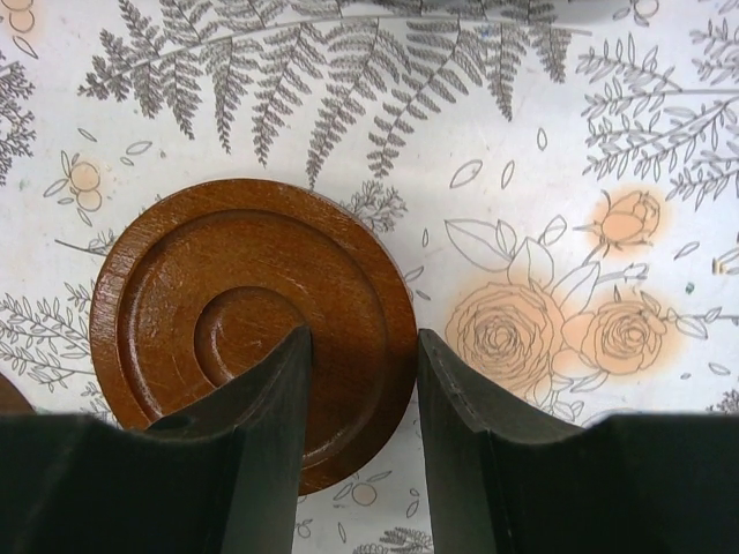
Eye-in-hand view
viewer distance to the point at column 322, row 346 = 14.9cm
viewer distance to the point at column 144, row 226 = 14.1cm
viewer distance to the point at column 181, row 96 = 14.7cm
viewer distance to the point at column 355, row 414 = 15.1cm
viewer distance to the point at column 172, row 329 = 15.1cm
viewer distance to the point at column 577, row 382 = 15.7cm
